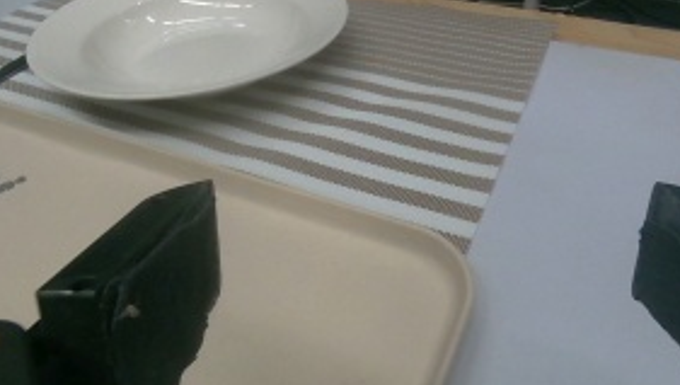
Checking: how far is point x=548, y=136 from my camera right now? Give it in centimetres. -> That's 29.9 centimetres.
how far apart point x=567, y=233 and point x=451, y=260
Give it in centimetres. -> That's roughly 6.4 centimetres.
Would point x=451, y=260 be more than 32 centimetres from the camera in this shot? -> no
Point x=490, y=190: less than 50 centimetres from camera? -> yes
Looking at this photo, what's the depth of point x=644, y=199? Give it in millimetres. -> Somewhere near 257 millimetres.
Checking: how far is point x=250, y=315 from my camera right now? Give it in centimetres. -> I'd estimate 22.0 centimetres.
